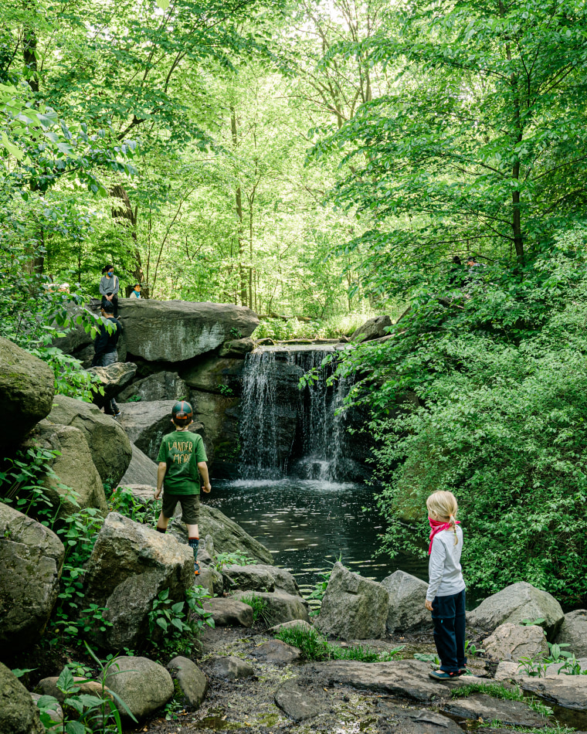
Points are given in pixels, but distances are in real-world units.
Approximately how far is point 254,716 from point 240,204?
23917mm

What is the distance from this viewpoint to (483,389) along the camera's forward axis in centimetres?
730

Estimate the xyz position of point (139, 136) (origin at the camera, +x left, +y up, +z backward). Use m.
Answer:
(3.43, 5.13, -12.08)

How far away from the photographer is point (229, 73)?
14648 millimetres

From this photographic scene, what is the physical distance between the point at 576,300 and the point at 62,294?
706cm

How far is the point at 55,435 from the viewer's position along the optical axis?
4469 mm

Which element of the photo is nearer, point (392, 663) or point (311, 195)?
point (392, 663)

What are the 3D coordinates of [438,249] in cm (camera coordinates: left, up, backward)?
(-277, 223, -1037)

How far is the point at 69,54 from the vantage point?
1190 cm

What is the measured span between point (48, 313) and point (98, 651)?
407cm

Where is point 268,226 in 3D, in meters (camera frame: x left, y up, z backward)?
(1.06, 5.93, -22.97)

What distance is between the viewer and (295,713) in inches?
132

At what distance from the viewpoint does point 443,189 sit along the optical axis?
8.73 metres

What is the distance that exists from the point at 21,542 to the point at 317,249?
18325mm

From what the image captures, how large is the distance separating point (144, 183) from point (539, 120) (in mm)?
8509

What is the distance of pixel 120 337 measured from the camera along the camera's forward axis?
53.6 feet

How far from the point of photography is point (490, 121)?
9.98 metres

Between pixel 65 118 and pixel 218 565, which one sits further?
pixel 65 118

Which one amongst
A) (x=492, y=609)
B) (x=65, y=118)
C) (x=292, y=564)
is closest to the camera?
(x=492, y=609)

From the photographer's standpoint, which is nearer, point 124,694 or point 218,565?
point 124,694

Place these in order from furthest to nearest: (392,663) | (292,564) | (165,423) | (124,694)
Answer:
(165,423) → (292,564) → (392,663) → (124,694)

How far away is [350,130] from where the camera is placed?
10.3m

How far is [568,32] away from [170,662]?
364 inches
